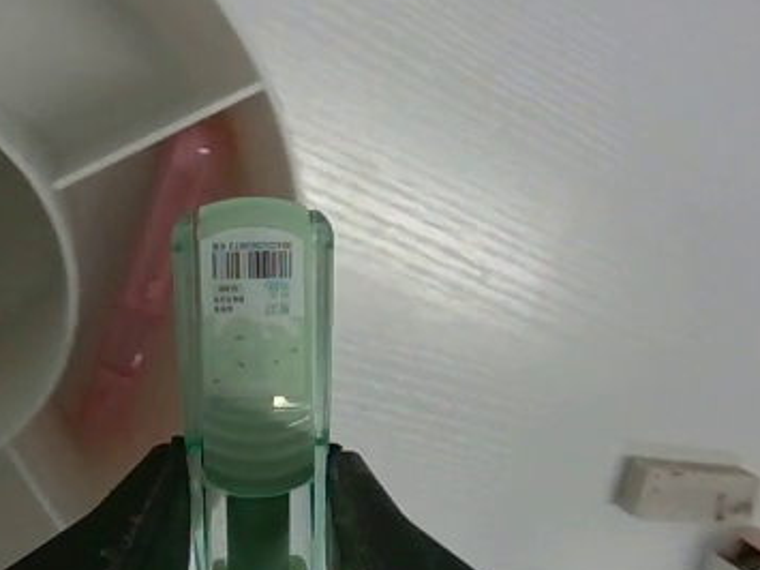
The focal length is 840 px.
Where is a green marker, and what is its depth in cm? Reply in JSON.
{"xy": [253, 258], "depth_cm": 13.1}
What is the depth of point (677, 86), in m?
0.28
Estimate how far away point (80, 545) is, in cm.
9.7
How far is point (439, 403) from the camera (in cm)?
28.6
